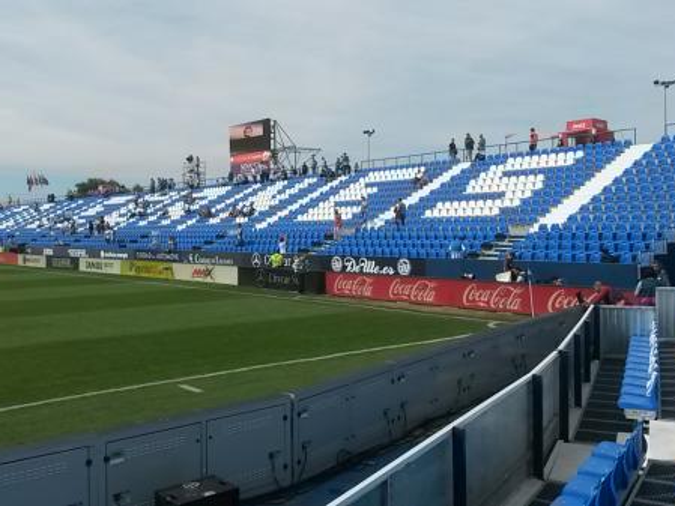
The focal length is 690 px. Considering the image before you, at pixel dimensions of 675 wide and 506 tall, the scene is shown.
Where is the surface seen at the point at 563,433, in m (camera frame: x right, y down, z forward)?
(3.01, 2.41, 9.43)

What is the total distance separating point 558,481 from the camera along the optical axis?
316 inches

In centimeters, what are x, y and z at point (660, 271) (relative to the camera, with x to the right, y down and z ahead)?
(889, 50, 1953)

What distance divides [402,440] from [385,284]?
57.8 feet

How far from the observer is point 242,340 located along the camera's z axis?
17.6m

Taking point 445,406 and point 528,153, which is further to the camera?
point 528,153

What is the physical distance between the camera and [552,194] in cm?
3227

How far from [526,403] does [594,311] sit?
22.4ft

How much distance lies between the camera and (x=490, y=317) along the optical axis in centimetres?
2218

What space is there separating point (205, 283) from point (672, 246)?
22.8m

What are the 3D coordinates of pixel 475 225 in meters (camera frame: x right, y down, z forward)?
(6.24, -1.22, 31.69)

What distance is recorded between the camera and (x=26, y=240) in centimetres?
6248

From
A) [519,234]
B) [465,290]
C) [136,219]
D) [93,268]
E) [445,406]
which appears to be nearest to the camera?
[445,406]

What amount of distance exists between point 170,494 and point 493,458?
3104mm

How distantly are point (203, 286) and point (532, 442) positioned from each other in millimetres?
27516

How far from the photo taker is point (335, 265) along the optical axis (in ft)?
104

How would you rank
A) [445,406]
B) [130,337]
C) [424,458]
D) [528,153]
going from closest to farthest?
[424,458]
[445,406]
[130,337]
[528,153]

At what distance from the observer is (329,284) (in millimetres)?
29640

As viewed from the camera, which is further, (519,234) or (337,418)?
(519,234)

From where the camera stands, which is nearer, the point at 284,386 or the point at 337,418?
the point at 337,418

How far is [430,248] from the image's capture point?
30.0 meters

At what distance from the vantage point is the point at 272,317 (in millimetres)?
22039

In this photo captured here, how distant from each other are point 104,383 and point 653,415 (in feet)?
30.1
